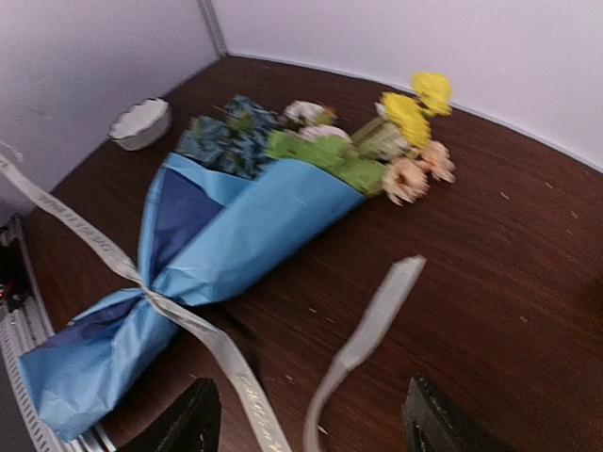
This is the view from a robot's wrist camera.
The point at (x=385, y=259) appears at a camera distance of 0.349 metres.
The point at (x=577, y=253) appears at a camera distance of 0.301 metres.
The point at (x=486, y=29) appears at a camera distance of 0.379 metres.
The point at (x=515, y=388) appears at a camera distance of 0.236 metres.
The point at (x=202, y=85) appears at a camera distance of 0.704 metres.
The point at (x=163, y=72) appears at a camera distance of 0.735 metres.
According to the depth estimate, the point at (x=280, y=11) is 0.605 metres from the camera.
